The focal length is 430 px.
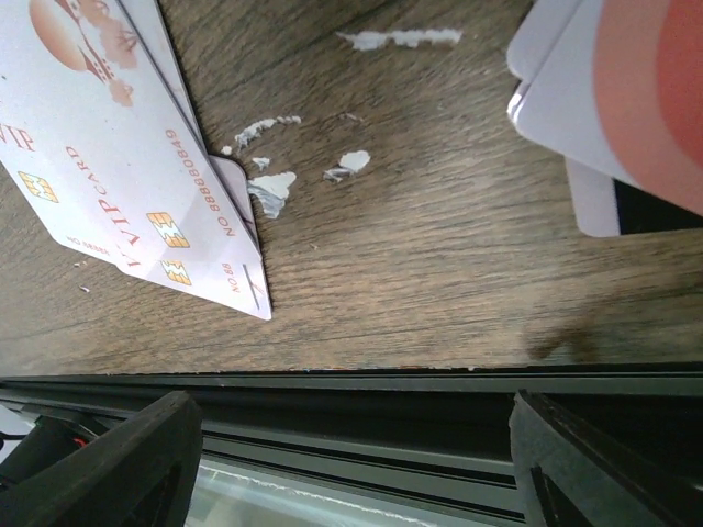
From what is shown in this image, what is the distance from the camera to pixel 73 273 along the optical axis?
16.6 centimetres

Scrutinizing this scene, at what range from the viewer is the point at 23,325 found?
25.5cm

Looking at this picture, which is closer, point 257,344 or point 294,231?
point 294,231

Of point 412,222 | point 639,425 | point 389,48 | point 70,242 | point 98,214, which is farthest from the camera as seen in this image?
point 70,242

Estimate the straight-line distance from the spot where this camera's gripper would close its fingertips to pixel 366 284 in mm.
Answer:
30

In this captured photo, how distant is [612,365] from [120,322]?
181mm

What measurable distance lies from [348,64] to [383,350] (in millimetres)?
77

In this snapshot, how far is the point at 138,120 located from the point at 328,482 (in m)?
0.20

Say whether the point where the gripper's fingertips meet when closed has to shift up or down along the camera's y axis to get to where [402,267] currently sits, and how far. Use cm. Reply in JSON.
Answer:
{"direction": "up", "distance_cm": 3.4}

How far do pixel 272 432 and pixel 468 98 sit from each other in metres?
0.18

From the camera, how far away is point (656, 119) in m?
0.05

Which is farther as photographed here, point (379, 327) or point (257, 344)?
point (257, 344)

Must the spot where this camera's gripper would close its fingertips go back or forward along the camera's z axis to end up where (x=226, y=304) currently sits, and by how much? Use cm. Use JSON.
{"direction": "forward", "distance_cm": 3.5}

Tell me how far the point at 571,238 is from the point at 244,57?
6.2cm

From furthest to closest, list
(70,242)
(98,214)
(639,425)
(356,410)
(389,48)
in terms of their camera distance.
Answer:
(356,410) → (70,242) → (98,214) → (639,425) → (389,48)

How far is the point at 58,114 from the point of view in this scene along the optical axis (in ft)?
0.32

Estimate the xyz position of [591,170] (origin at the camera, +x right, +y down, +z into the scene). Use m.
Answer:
(0.034, -0.013, 0.060)

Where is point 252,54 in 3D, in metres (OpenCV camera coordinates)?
(-0.016, -0.034, 0.069)

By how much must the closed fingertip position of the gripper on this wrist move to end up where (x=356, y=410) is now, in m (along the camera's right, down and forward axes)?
(0.001, 0.023, 0.072)

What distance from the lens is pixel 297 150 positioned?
79mm

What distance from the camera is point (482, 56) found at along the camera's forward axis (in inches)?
2.21

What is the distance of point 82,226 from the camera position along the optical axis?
0.13 meters

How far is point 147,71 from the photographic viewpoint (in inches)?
3.11

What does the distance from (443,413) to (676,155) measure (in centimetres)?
11.0

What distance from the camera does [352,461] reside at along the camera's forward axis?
18.9 cm

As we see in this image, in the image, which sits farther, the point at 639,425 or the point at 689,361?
the point at 639,425

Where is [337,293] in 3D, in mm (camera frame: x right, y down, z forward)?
(-3, 7, 107)
